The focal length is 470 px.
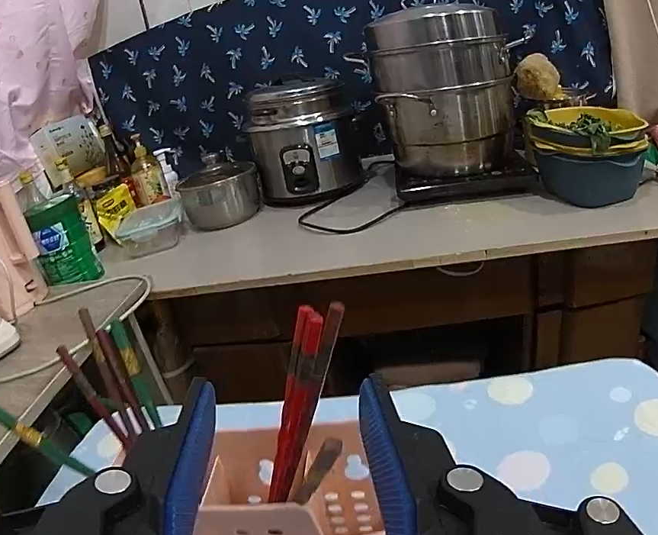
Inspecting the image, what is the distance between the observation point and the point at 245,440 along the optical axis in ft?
0.939

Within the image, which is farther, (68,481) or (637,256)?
(637,256)

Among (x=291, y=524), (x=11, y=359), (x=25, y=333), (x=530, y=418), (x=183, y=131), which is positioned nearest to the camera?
(x=291, y=524)

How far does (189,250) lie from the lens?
0.936 meters

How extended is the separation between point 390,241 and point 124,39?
1.087m

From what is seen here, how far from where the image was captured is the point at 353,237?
82.4 centimetres

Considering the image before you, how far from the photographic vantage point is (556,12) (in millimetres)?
937

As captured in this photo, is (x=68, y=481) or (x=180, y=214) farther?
(x=180, y=214)

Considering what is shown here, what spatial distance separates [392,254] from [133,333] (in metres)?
0.480

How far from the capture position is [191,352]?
1022mm

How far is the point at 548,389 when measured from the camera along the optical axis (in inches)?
17.31

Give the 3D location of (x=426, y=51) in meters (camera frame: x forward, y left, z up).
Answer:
(0.773, -0.181, 0.384)

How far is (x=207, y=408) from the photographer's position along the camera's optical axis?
108 mm

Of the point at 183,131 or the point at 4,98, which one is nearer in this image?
the point at 4,98

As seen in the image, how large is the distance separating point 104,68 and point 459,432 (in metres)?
1.331

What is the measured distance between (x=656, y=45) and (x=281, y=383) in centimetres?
119.5

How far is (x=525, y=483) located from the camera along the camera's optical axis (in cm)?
34.6

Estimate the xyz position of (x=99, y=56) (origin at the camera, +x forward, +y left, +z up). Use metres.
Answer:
(1.180, 0.665, 0.630)

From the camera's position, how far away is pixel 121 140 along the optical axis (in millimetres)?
1260

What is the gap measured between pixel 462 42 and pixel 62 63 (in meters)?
1.015

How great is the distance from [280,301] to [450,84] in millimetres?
513

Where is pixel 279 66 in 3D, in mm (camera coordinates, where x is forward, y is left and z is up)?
(1153, 122, 526)

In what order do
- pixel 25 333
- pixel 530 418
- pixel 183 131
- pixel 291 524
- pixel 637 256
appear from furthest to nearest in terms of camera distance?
1. pixel 183 131
2. pixel 637 256
3. pixel 25 333
4. pixel 530 418
5. pixel 291 524
